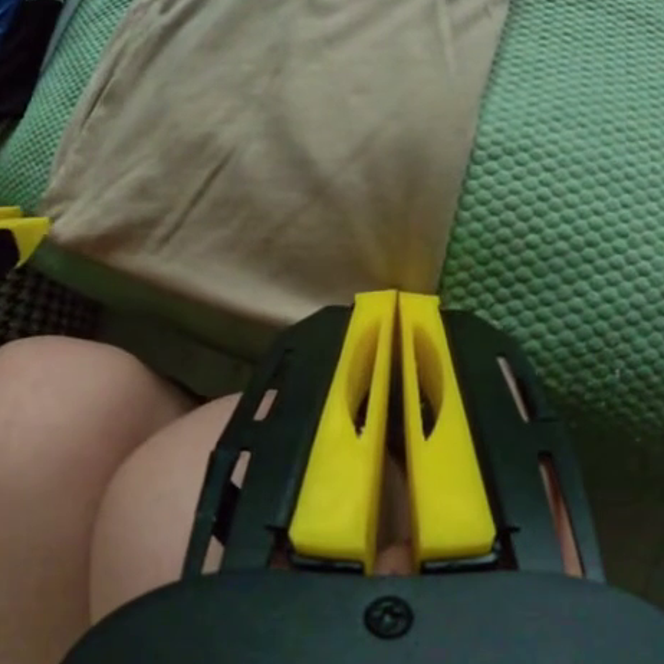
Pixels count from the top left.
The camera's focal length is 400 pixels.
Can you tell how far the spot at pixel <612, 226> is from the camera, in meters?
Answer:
Its depth is about 0.148 meters.
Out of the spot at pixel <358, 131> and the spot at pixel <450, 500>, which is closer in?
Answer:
Going with the spot at pixel <450, 500>.
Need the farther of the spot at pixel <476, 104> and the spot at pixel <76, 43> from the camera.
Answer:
It's the spot at pixel <76, 43>.
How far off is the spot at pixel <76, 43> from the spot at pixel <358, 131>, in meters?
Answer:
Somewhere around 0.327 meters.
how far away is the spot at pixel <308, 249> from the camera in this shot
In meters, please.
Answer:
Depth: 0.191 meters.
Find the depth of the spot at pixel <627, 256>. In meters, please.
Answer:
0.145 meters or so.
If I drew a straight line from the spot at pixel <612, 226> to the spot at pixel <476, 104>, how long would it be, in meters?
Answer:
Just about 0.088 meters.
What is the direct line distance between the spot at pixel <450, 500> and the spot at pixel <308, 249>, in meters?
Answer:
The distance is about 0.146 meters.
